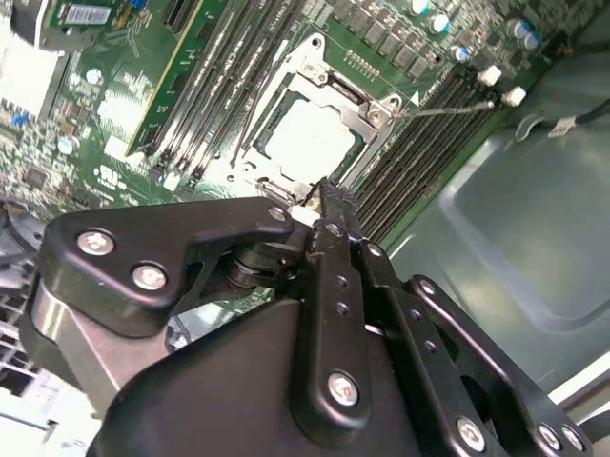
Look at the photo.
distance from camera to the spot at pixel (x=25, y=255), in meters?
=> 0.242 m
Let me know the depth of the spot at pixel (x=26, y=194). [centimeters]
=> 24.0 cm
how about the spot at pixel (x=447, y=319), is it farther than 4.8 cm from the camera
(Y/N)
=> Y
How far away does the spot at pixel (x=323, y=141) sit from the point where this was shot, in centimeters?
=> 22.4 cm
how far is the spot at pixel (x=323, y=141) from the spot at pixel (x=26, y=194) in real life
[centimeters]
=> 19.3 cm
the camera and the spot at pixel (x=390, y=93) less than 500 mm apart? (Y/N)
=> Y
